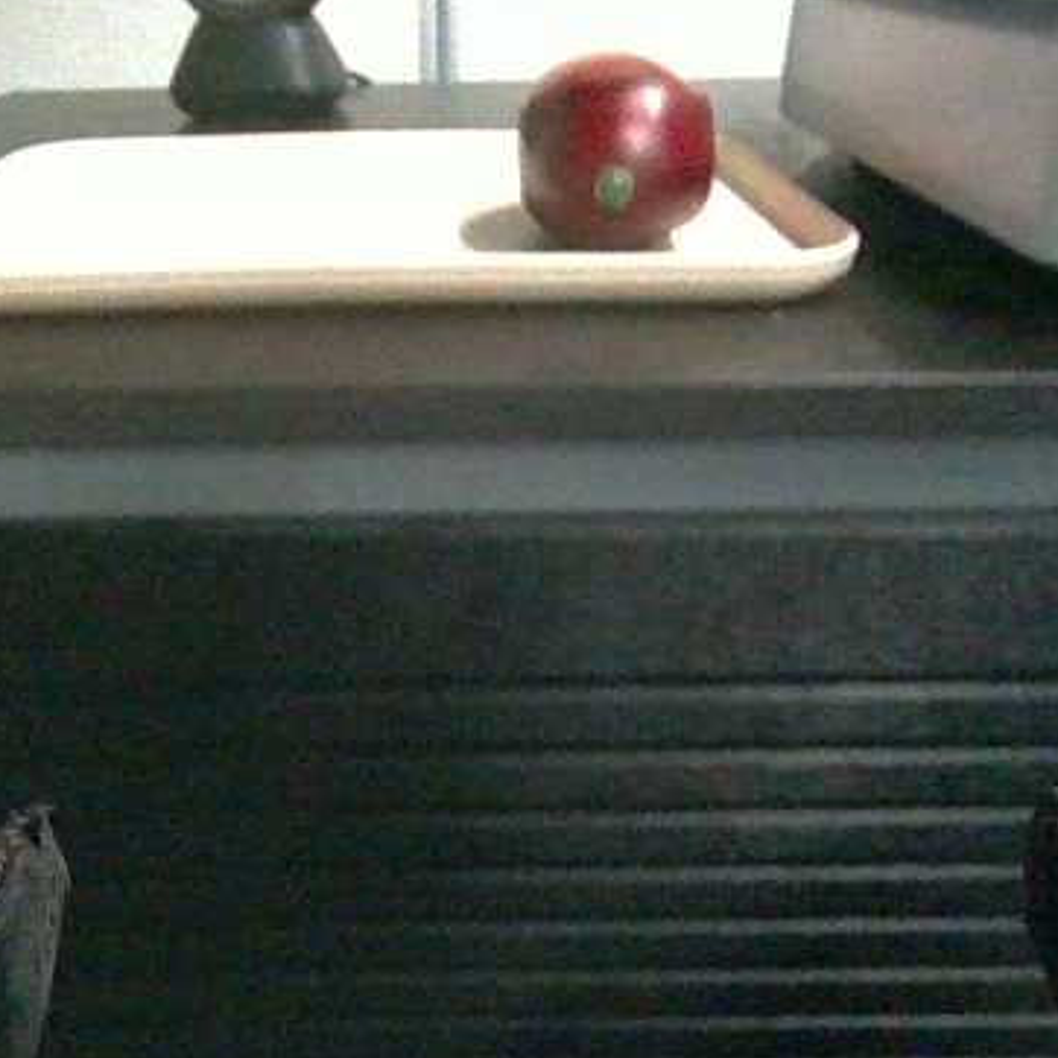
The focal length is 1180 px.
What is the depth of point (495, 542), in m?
0.30
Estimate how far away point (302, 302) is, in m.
0.34
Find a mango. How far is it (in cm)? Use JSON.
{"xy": [615, 153], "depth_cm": 34.2}
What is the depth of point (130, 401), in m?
0.29
